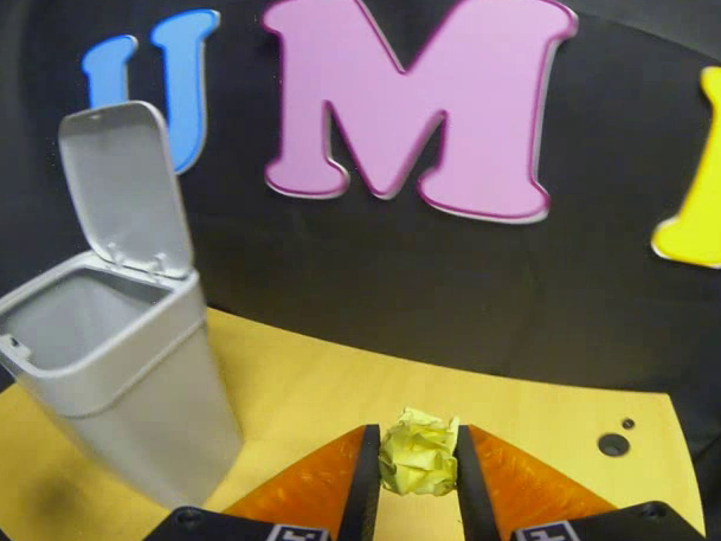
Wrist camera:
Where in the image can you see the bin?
x=130, y=379
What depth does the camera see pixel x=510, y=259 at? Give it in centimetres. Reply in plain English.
Along the camera's viewing axis, pixel x=510, y=259 is 44.1 centimetres out.
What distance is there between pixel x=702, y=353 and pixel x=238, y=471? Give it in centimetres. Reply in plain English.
A straight line from pixel x=702, y=353 to pixel x=238, y=471 would be 73.0 centimetres long.
